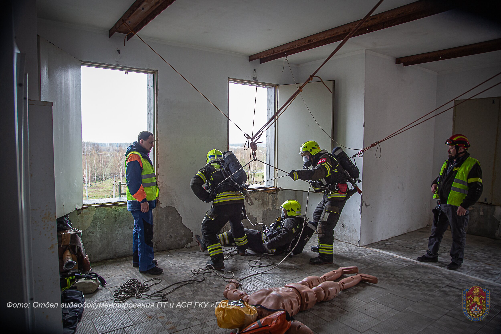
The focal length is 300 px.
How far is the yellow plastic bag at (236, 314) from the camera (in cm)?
243.4
